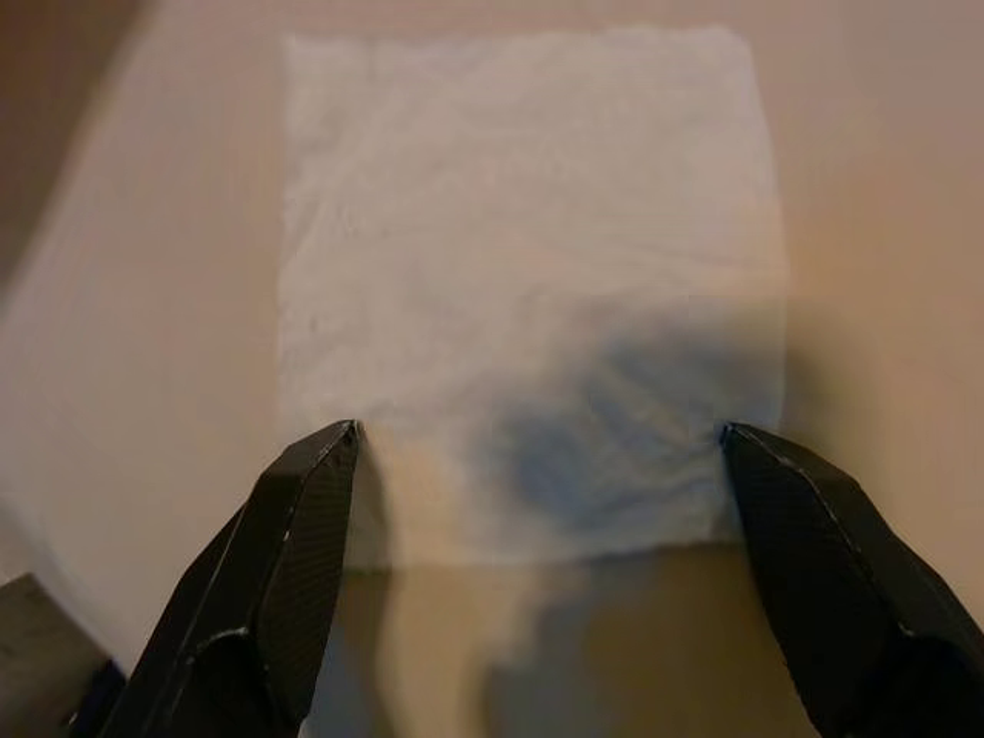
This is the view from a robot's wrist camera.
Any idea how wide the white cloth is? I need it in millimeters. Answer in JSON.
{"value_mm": 87}
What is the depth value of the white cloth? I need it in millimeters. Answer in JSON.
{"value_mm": 109}
